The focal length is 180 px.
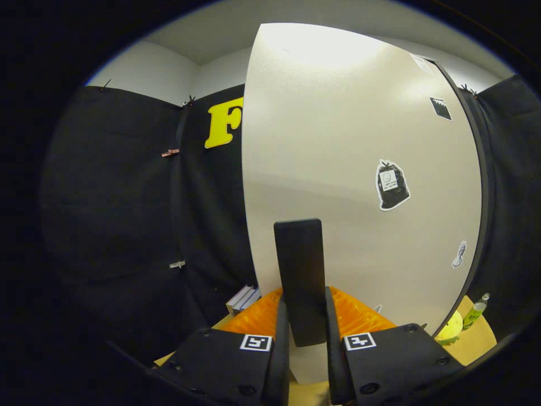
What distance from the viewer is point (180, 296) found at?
780 mm

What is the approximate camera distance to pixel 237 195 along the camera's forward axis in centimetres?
77.1

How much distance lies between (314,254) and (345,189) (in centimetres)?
6.8

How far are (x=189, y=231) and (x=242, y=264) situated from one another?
32.6cm

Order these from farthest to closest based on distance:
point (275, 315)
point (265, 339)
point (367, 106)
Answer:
1. point (367, 106)
2. point (275, 315)
3. point (265, 339)

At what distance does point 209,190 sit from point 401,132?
79.5 cm

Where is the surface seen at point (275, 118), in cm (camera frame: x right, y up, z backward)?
(0.1, 8.5, -14.8)

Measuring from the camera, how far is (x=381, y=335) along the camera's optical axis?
53mm

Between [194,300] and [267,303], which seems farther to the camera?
[194,300]

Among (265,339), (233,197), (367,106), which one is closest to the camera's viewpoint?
(265,339)

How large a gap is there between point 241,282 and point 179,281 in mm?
353

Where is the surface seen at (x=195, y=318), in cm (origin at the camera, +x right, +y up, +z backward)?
(-48.4, -73.6, -79.6)

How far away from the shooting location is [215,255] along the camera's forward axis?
0.818 meters

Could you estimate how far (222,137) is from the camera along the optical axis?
0.797m

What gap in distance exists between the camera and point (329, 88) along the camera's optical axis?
0.135m

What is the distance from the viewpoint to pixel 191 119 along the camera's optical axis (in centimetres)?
87.1

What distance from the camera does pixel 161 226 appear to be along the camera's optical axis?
0.794 metres

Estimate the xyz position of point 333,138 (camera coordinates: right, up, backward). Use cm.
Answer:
(5.2, 6.4, -14.3)

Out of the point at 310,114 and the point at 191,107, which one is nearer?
the point at 310,114

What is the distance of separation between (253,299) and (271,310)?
457 mm

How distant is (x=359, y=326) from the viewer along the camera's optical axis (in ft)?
0.233

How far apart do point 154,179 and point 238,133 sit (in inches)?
18.88

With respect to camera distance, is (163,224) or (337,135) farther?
(163,224)
